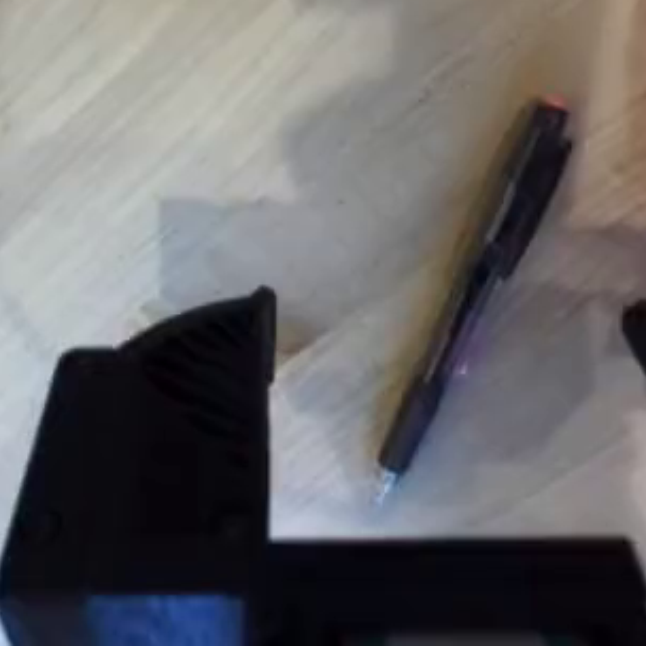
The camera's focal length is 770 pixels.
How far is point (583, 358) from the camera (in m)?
0.254
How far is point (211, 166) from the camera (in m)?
0.245
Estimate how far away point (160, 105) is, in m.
0.241
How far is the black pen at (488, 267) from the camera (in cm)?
24.3
